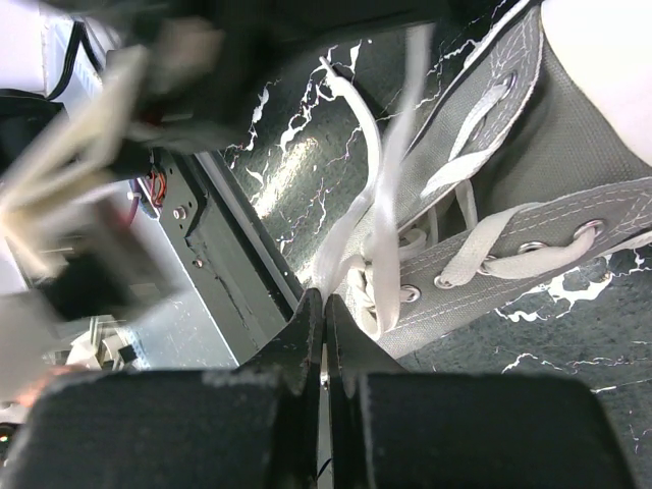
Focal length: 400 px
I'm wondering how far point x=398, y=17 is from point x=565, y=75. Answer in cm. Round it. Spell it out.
Seven centimetres.

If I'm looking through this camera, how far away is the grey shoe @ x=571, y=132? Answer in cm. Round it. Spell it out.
Twelve centimetres.

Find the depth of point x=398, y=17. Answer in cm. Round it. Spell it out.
Fifteen centimetres.

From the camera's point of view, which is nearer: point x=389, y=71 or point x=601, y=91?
Point x=601, y=91.

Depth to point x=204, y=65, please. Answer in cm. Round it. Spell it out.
Ten centimetres.

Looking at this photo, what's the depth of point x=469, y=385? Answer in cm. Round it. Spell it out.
Three centimetres.

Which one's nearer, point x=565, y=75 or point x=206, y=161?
Point x=565, y=75.

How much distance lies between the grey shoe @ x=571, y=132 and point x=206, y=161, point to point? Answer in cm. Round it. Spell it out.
Thirty centimetres.

